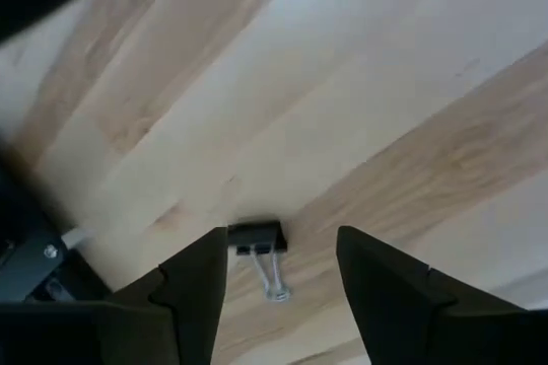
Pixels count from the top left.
Looking through the camera, the small black binder clip located at (259, 243) is about 0.19 m away.
Pointing the fingers straight at the small black binder clip located at (259, 243) calls for a shift of 0.01 m to the left and 0.04 m down.
